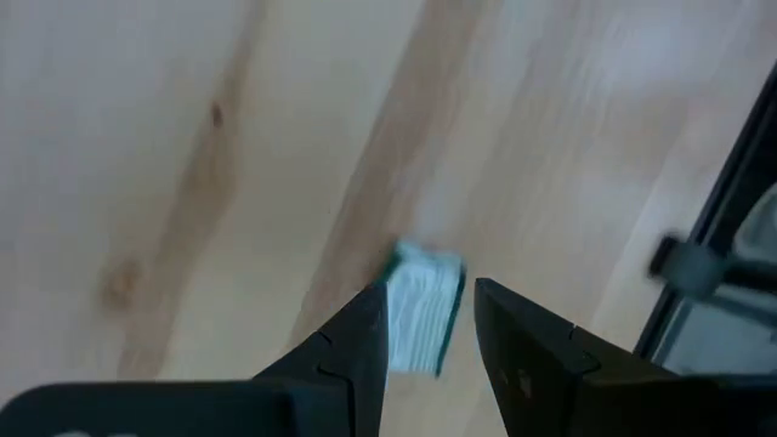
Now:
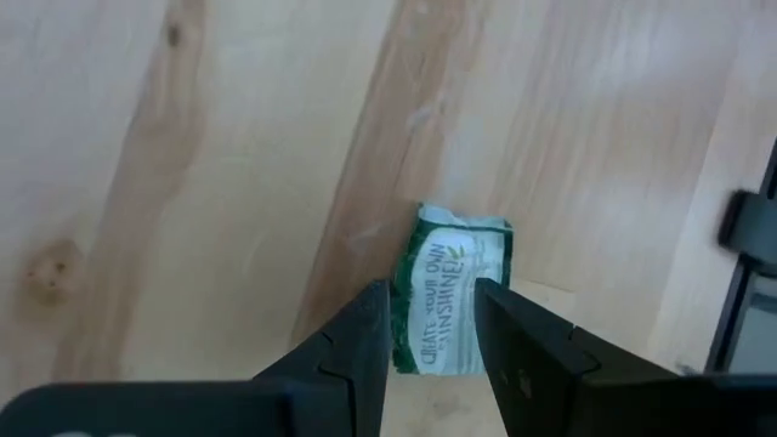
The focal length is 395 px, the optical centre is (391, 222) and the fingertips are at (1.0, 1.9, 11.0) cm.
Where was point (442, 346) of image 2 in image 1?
[399, 351]
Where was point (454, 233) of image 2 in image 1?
[421, 265]
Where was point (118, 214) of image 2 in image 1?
[169, 246]
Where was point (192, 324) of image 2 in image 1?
[220, 326]
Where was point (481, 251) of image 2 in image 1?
[440, 280]
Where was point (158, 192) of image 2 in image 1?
[199, 231]
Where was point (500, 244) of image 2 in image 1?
[456, 276]
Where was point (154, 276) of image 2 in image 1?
[194, 290]
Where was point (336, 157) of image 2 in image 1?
[336, 202]
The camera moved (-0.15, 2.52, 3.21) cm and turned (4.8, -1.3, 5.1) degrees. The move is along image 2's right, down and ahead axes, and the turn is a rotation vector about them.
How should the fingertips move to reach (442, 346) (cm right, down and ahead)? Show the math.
Match in image 1: (399, 351)
Lens distortion: small
Without the rotation = (399, 351) rotated by (-4.8, 1.3, -5.1) degrees = (422, 387)
Disparity in y = 387 - 346 = 41 px
Pixels from centre = 387 - 222 = 165 px
Depth = (focal length * move down - pixels from centre * move ahead) / disparity = (395 * 2.52 - 165 * 3.21) / 41 = (995.4 - 529.65) / 41 = 465.75 / 41 = 11.4 cm
Right of the camera = (x - centre x) * depth / focal length = (442 - 391) * 11.4 / 395 = 1.5 cm
Down from the camera = (y - centre y) * depth / focal length = (346 - 222) * 11.4 / 395 = 3.6 cm
From the fingertips = (right, down, depth) - fingertips = (1.5, 3.6, 11.4) - (1.0, 1.9, 11.0) = (0.5, 1.7, 0.4) cm
Would closing now pinch that exact spot? maybe
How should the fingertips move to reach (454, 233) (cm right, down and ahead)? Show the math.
Match in image 1: (421, 265)
Lens distortion: small
Without the rotation = (421, 265) rotated by (-4.8, 1.3, -5.1) degrees = (436, 296)
Disparity in y = 296 - 233 = 63 px
Pixels from centre = 296 - 222 = 74 px
Depth = (focal length * move down - pixels from centre * move ahead) / disparity = (395 * 2.52 - 74 * 3.21) / 63 = (995.4 - 237.54) / 63 = 757.86 / 63 = 12.0 cm
Right of the camera = (x - centre x) * depth / focal length = (454 - 391) * 12.0 / 395 = 1.9 cm
Down from the camera = (y - centre y) * depth / focal length = (233 - 222) * 12.0 / 395 = 0.3 cm
From the fingertips = (right, down, depth) - fingertips = (1.9, 0.3, 12.0) - (1.0, 1.9, 11.0) = (0.9, -1.6, 1.0) cm
Would closing now pinch that exact spot? no
